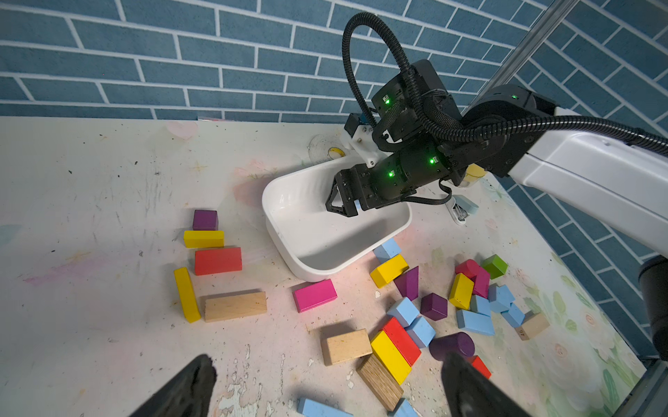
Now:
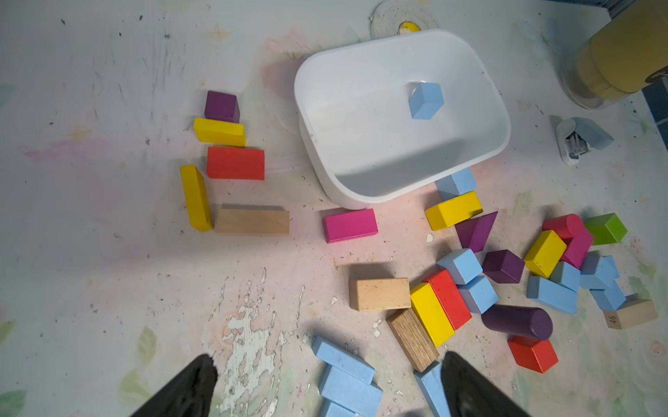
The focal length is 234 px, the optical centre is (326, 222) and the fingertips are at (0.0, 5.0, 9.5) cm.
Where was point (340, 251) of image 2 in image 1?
[310, 317]
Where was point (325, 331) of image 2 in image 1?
[307, 392]
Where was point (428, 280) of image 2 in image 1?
[383, 328]
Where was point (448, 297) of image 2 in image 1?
[399, 339]
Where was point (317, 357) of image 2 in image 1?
[303, 415]
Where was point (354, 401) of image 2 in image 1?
out of view
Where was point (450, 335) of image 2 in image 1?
[408, 372]
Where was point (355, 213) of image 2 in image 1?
[317, 285]
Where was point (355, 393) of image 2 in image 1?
out of view
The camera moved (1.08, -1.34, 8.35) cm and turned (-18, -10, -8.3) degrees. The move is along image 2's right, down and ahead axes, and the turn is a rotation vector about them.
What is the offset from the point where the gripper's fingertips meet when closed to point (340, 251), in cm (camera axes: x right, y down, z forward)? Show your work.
Match in image 1: (310, 317)
Lens distortion: small, but non-square pixels can throw off triangulation
Depth: about 27.3 cm
Right of the camera: about 1.6 cm
Down from the camera: about 3.1 cm
Offset = (right, down, depth) - fingertips = (1.6, 3.1, 27.3) - (0.0, 5.0, 9.5) = (1.6, -1.9, 17.8) cm
Would closing now pinch that exact spot? no
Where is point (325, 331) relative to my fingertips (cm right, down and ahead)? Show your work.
Match in image 1: (307, 392)
Lens distortion: small, but non-square pixels can throw off triangulation
Depth: about 25.3 cm
Right of the camera: about -0.1 cm
Down from the camera: about 10.9 cm
Offset = (right, down, depth) - fingertips = (-0.1, 10.9, 25.3) - (0.0, 5.0, 9.5) = (-0.1, 5.9, 15.8) cm
Would closing now pinch that exact spot? no
